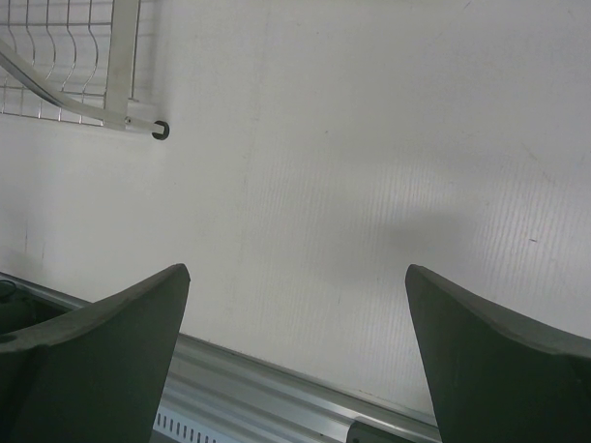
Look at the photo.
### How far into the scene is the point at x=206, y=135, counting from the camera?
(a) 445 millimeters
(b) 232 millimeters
(a)

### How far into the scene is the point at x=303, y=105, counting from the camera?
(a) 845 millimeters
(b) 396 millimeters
(b)

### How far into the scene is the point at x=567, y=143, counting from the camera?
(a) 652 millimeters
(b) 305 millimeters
(b)

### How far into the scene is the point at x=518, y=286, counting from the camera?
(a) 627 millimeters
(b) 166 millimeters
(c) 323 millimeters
(c)

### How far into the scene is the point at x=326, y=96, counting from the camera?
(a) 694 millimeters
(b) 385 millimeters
(b)

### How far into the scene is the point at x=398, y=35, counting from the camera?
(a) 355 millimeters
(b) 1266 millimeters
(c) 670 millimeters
(a)

